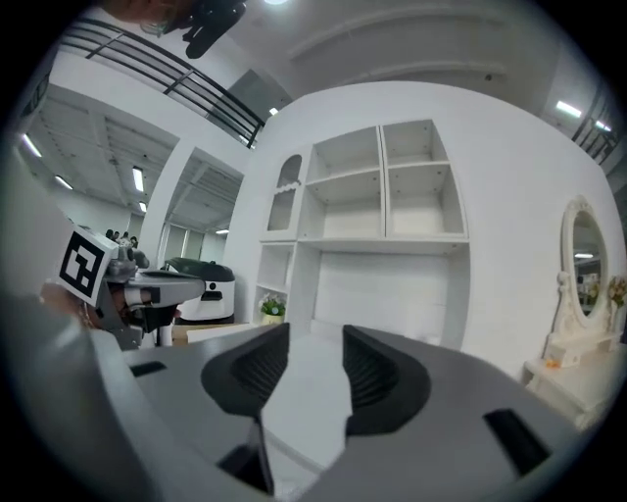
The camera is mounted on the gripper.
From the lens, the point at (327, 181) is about 0.70 meters away.
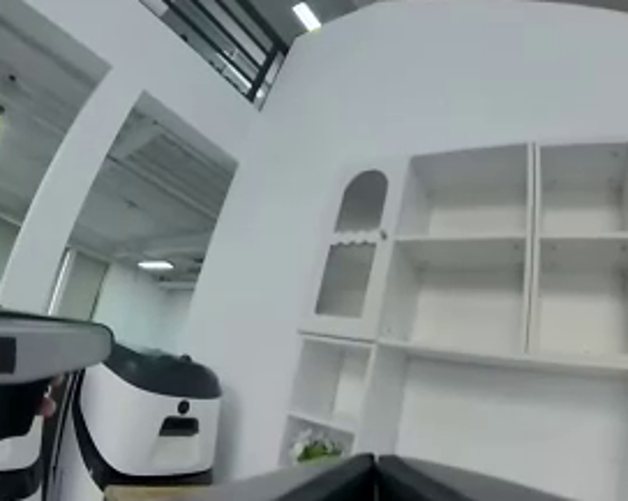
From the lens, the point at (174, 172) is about 2.90 meters away.
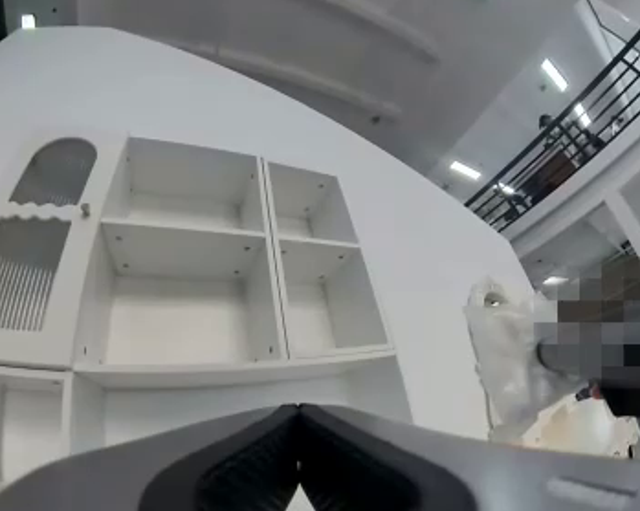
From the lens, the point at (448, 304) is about 1.24 meters away.
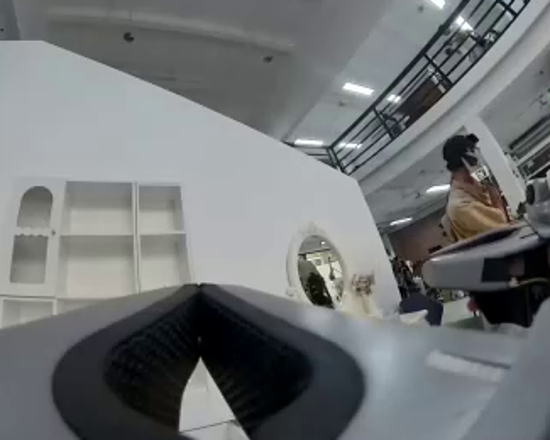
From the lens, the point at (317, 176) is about 2.46 meters away.
